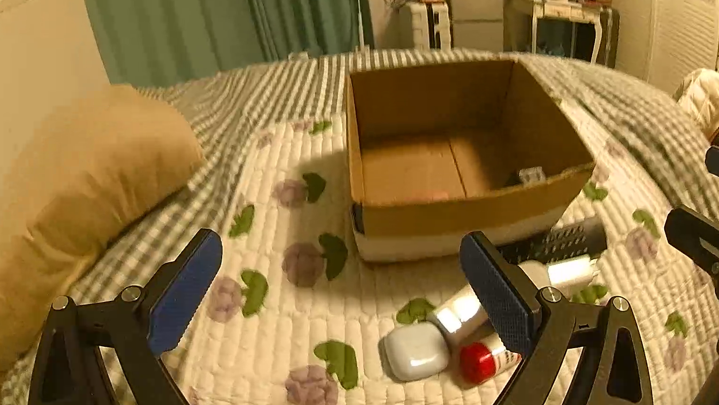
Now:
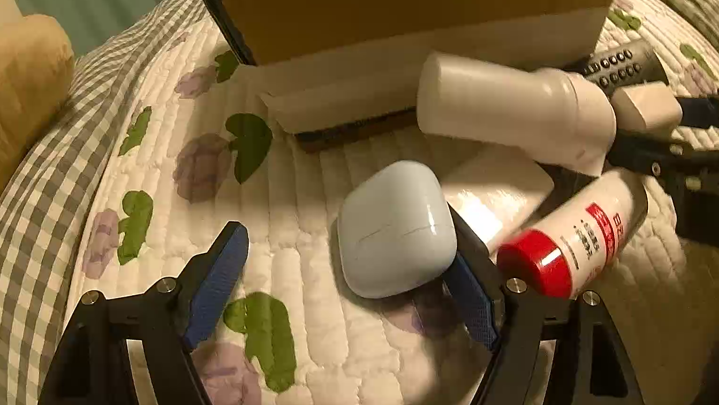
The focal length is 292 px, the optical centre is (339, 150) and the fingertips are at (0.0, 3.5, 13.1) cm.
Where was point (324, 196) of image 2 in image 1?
[375, 295]
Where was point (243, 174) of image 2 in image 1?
[331, 275]
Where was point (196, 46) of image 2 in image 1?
[283, 154]
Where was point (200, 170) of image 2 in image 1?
[302, 266]
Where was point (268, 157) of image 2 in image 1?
[345, 266]
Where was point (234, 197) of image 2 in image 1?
[325, 288]
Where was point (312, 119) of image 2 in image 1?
[381, 257]
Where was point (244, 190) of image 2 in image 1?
[331, 285]
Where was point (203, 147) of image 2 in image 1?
[303, 251]
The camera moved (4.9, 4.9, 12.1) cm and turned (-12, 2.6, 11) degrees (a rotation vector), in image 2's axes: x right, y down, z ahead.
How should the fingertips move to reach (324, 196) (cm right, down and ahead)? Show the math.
In image 1: (375, 295)
Lens distortion: too large to triangulate
Estimated depth ≈ 13.7 cm
Right of the camera = (x − centre x) × depth ÷ focal length = (324 − 339) × 13.7 ÷ 292 = -0.7 cm
Down from the camera = (y − centre y) × depth ÷ focal length = (196 − 150) × 13.7 ÷ 292 = 2.2 cm
From the fingertips = (right, down, depth) − fingertips = (-0.7, 2.2, 13.7) − (0.0, 3.5, 13.1) = (-0.7, -1.3, 0.6) cm
Between the fingers? maybe
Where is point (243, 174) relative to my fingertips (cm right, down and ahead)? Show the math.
In image 1: (331, 275)
Lens distortion: small
Without the rotation = (331, 275) rotated by (12, -2.6, -11) degrees = (336, 209)
Shift in x = 336 − 243 = 93 px
Pixels from centre = 336 − 339 = -3 px
Depth = (focal length × move right − pixels from centre × move ahead) ÷ shift = (292 × 4.9 − (-3) × 12.1) ÷ 93 = (1430.8 − (-36.3)) ÷ 93 = 1467.1 ÷ 93 = 15.8 cm
Right of the camera ≈ -5.4 cm
Down from the camera ≈ 1.4 cm
From the fingertips = (right, down, depth) − fingertips = (-5.4, 1.4, 15.8) − (0.0, 3.5, 13.1) = (-5.4, -2.1, 2.7) cm
Between the fingers? no
